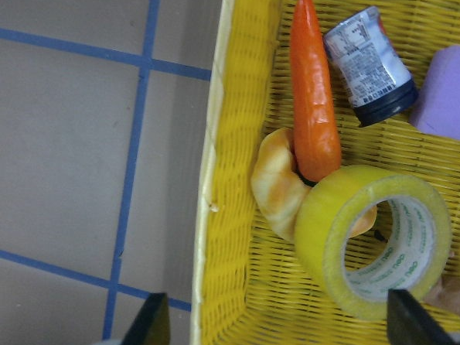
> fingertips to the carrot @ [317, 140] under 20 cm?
Yes
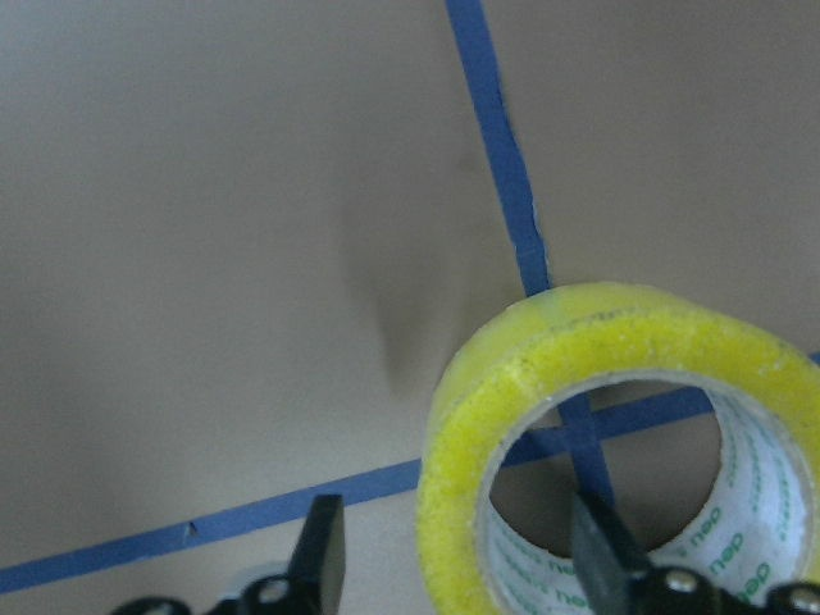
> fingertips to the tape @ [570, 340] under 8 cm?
Yes
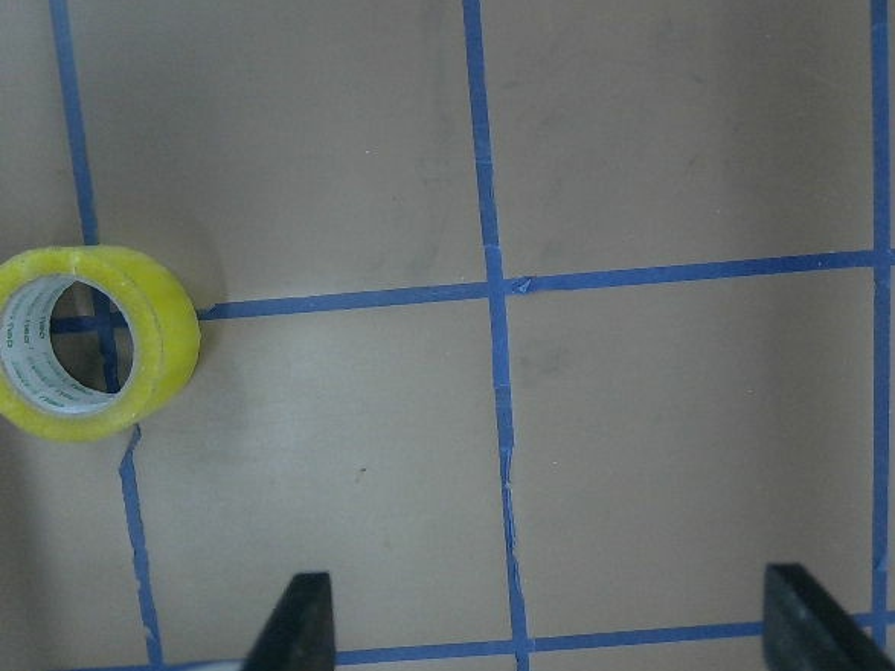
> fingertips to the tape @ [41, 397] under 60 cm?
Yes
